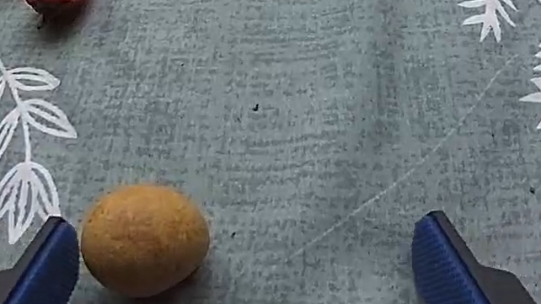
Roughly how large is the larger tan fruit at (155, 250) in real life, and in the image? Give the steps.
True span ≈ 2.6 cm
Edges: (101, 197), (185, 280)
Span in pixels = √((185 − 101)² + (280 − 197)²) = 118 px
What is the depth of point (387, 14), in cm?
16.0
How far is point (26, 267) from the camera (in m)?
0.089
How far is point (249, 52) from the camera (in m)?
0.159
